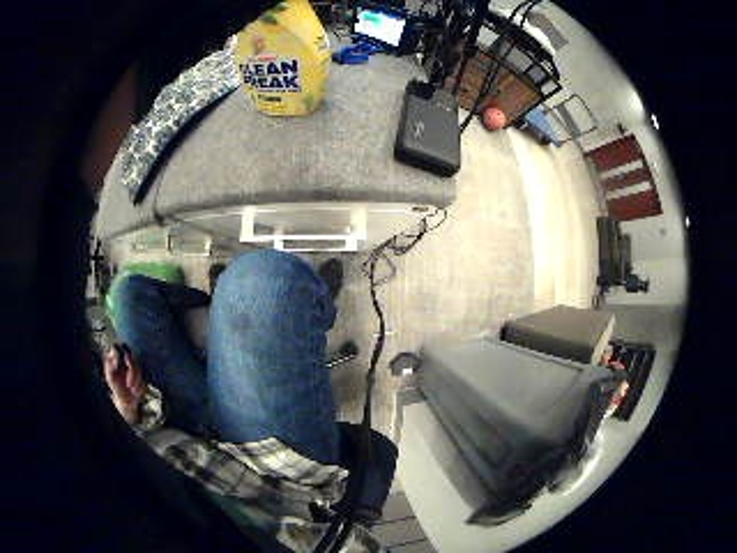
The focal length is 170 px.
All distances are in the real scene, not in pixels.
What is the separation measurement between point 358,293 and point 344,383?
0.418m

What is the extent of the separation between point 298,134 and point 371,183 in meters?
0.094

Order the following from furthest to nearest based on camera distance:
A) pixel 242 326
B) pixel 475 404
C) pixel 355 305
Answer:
pixel 355 305 > pixel 475 404 > pixel 242 326

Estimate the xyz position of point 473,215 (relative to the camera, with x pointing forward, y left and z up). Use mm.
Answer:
(882, -563, 289)

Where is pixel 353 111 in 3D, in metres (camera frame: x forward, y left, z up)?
(0.150, 0.023, 0.171)

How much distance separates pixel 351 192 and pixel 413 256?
0.690 meters

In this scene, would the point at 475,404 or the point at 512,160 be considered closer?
the point at 475,404

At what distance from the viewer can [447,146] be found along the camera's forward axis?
15.2 cm

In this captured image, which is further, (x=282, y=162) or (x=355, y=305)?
(x=355, y=305)

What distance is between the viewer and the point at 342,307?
0.713m

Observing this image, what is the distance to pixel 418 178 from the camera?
0.539 feet

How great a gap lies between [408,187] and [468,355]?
714 millimetres

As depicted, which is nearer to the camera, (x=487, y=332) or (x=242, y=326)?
(x=242, y=326)

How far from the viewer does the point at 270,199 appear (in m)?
0.147

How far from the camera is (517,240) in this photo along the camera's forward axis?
87.7 centimetres

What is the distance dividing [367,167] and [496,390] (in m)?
0.597

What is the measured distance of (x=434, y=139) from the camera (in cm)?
14.9

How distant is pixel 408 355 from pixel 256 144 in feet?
2.849

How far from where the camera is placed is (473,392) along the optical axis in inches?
15.23

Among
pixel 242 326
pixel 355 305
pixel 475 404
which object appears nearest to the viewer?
pixel 242 326

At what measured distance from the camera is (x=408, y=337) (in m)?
0.776

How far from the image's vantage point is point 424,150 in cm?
14.6

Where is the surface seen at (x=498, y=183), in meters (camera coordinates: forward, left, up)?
(0.920, -0.823, 0.550)
